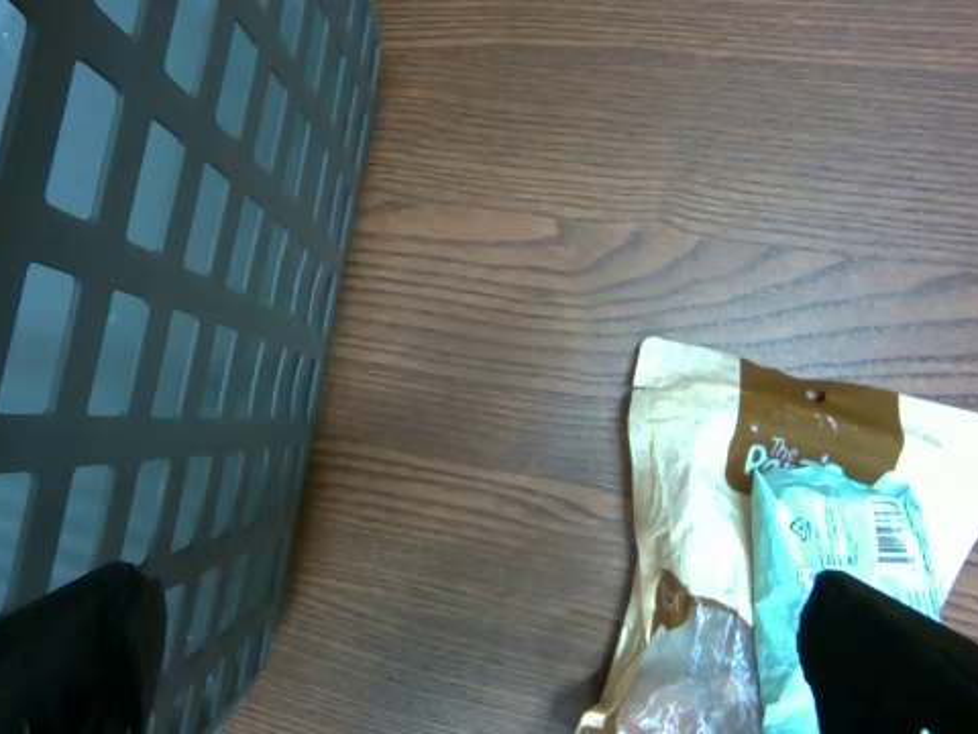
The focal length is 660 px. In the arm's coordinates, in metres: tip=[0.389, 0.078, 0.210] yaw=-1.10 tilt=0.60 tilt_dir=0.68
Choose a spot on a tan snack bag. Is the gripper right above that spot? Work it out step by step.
Tan snack bag: pixel (732, 418)
Spot straight below the gripper: (531, 500)
Offset right in the image ≈ 0.085 m
Offset up in the image ≈ 0.037 m
Image right, in the arm's axes = (cos(yaw), sin(yaw)) = (cos(-1.10), sin(-1.10)) = (0.454, -0.891)
Image up, in the arm's axes = (-sin(yaw), cos(yaw)) = (0.891, 0.454)
Move = offset right · image right + offset up · image up = 0.085 · (0.454, -0.891) + 0.037 · (0.891, 0.454) = (0.072, -0.059) m
Target = tip + move = (0.389, 0.078) + (0.072, -0.059) = (0.461, 0.019) m
Distance to move = √(0.072² + (-0.059)²) = 0.093 m
Lined up (within 0.02 m)? 0.093 ≥ 0.02, so no
